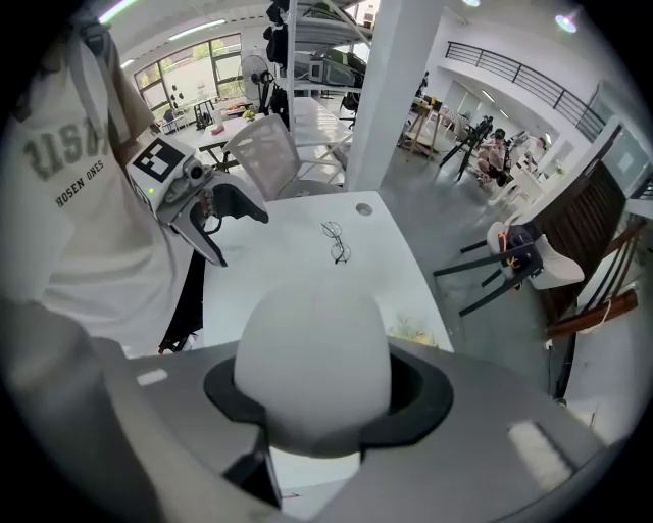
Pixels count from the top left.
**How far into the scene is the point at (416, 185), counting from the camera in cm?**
148.0 cm

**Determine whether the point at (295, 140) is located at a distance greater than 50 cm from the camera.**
yes

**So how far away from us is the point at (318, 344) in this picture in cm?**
6.8 cm

